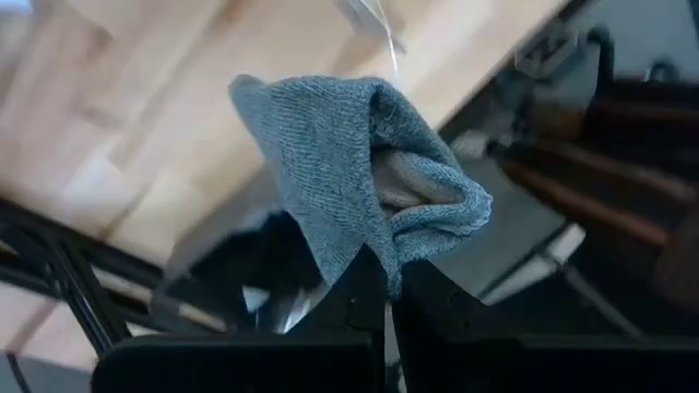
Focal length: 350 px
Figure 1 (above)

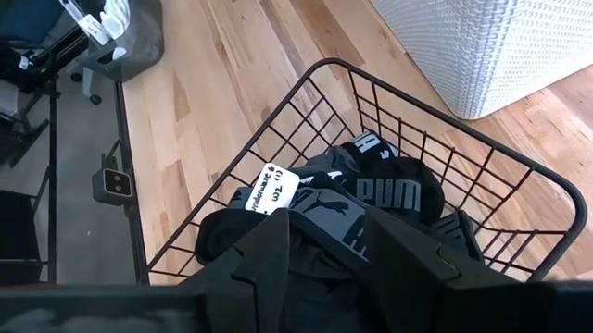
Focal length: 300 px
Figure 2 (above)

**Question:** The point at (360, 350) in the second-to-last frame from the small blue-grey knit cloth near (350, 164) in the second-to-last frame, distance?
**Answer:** I get 6.7 centimetres.

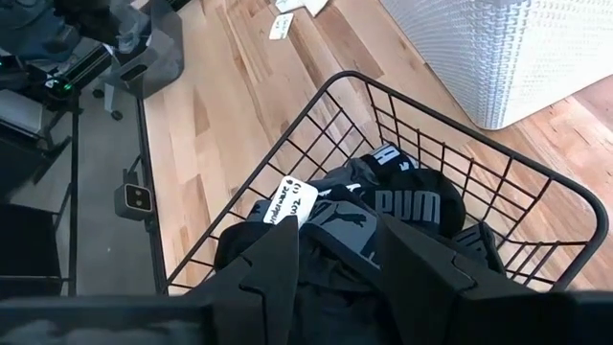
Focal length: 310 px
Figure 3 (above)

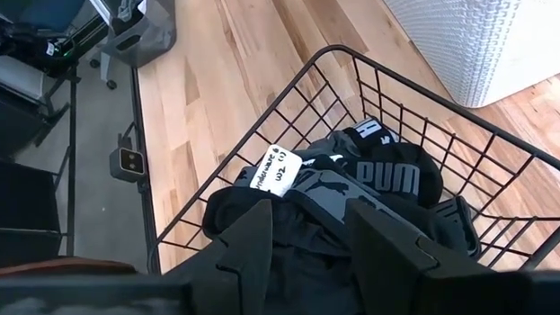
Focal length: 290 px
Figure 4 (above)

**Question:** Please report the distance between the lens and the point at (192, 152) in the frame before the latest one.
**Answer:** About 50.4 centimetres from the camera.

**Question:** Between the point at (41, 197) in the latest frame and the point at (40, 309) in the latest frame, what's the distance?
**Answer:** roughly 259.9 centimetres

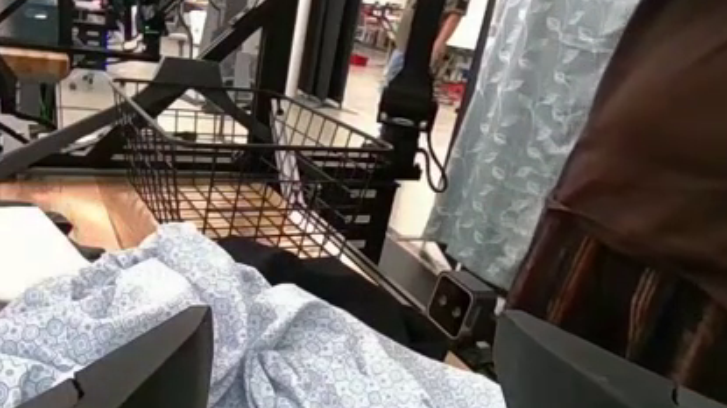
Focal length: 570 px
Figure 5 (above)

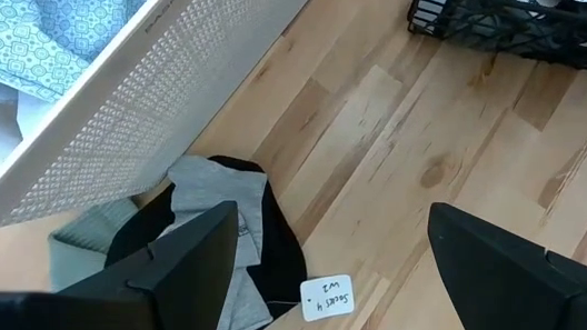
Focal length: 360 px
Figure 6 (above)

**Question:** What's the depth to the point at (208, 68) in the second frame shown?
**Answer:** 50.5 centimetres or so.

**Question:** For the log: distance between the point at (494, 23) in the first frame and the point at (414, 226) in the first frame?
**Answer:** 32.2 centimetres

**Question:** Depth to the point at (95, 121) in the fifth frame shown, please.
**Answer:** It's roughly 79.3 centimetres from the lens.

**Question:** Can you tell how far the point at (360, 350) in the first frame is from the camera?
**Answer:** The depth is 3.4 centimetres.

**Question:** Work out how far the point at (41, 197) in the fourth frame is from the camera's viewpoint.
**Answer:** I'd say 204.1 centimetres.

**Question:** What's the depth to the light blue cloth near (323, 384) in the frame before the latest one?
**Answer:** About 30.0 centimetres from the camera.

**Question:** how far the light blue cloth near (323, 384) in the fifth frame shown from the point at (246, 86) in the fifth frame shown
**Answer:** Around 65.1 centimetres.

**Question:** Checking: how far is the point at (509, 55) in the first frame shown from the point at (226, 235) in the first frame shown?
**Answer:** roughly 33.3 centimetres

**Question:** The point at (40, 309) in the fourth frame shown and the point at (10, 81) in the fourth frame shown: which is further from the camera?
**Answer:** I'd go with the point at (10, 81) in the fourth frame shown.

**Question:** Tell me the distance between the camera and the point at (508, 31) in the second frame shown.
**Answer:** Approximately 18.0 centimetres.

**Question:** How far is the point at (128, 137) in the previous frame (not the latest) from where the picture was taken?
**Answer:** Depth: 79.7 centimetres.

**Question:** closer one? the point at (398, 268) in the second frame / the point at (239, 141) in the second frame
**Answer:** Should be the point at (398, 268) in the second frame.

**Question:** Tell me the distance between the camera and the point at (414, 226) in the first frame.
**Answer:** Roughly 10.1 centimetres.

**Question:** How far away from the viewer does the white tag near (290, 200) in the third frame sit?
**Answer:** It's 27.7 centimetres away.

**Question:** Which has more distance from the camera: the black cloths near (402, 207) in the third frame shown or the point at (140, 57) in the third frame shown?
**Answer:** The point at (140, 57) in the third frame shown sits farther back.

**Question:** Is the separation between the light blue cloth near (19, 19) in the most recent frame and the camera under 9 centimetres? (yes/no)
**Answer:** no

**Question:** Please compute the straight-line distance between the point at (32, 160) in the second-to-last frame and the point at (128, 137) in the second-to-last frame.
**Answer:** It's about 13.3 centimetres.

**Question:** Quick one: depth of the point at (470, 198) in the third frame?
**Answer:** Somewhere near 31.0 centimetres.

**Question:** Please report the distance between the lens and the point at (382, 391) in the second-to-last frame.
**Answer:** Around 30.6 centimetres.

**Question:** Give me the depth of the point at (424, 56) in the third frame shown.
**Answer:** The point at (424, 56) in the third frame shown sits about 36.9 centimetres away.

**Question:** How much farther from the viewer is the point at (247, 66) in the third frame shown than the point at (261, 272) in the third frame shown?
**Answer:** The point at (247, 66) in the third frame shown is 45.2 centimetres farther back.

